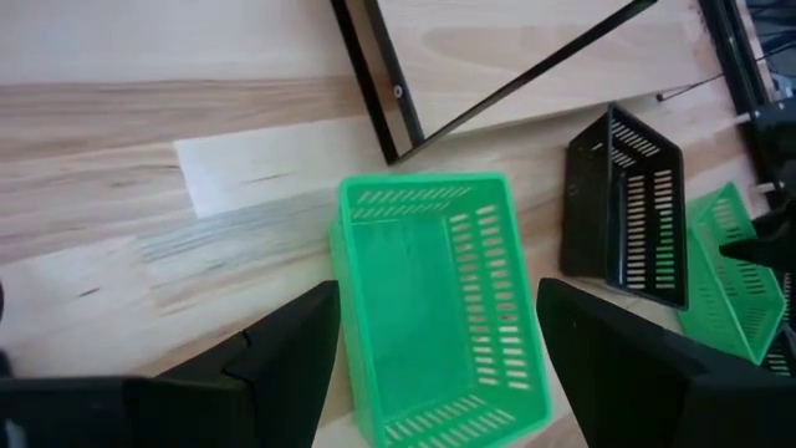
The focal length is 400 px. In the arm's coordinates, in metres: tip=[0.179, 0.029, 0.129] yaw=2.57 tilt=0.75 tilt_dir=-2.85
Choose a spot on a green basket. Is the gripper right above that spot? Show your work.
Green basket: pixel (443, 341)
Where the gripper would land: (290, 303)
Offset right in the image ~ 0.107 m
Offset up in the image ~ -0.026 m
Image right, in the arm's axes = (cos(yaw), sin(yaw)) = (cos(2.57), sin(2.57)) = (-0.841, 0.541)
Image up, in the arm's axes = (-sin(yaw), cos(yaw)) = (-0.541, -0.841)
Move = offset right * image right + offset up * image up = 0.107 * (-0.841, 0.541) + (-0.026) * (-0.541, -0.841) = (-0.076, 0.080) m
Target = tip + move = (0.179, 0.029) + (-0.076, 0.080) = (0.103, 0.109) m
Length of the move = sqrt((-0.076)**2 + 0.080**2) = 0.110 m
Lined up (within 0.02 m)? 0.110 >= 0.02, so no
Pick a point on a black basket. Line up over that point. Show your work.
Black basket: pixel (623, 232)
Where the gripper would land: (290, 303)
Offset right in the image ~ 0.320 m
Offset up in the image ~ 0.069 m
Image right, in the arm's axes = (cos(yaw), sin(yaw)) = (cos(2.57), sin(2.57)) = (-0.841, 0.541)
Image up, in the arm's axes = (-sin(yaw), cos(yaw)) = (-0.541, -0.841)
Move = offset right * image right + offset up * image up = 0.320 * (-0.841, 0.541) + 0.069 * (-0.541, -0.841) = (-0.306, 0.115) m
Target = tip + move = (0.179, 0.029) + (-0.306, 0.115) = (-0.127, 0.144) m
Length of the move = sqrt((-0.306)**2 + 0.115**2) = 0.327 m
Already lined up (within 0.02 m)? 0.327 >= 0.02, so no
